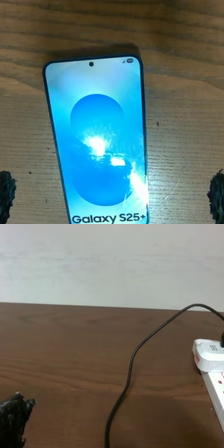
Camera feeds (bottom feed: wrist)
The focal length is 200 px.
* **lateral gap from the fingertips to the socket at (222,379):** 0.158 meters to the right
* **sensor-to-socket at (222,379) distance:** 0.314 meters
